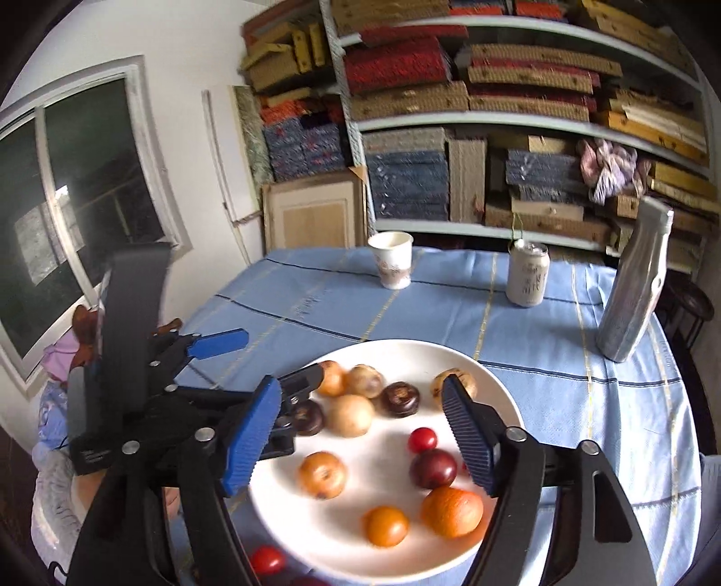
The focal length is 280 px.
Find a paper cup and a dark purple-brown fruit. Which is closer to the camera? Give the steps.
Paper cup: pixel (391, 249), depth ≈ 43.0 cm
Dark purple-brown fruit: pixel (434, 469), depth ≈ 18.6 cm
Depths: 18.6 < 43.0
Closer to the camera: dark purple-brown fruit
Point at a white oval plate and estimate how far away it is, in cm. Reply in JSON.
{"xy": [321, 532], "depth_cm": 17.5}
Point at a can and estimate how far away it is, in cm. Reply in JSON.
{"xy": [529, 263], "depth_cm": 33.6}
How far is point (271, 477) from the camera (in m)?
0.214
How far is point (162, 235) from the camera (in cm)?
111.8
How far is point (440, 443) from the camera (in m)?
0.236
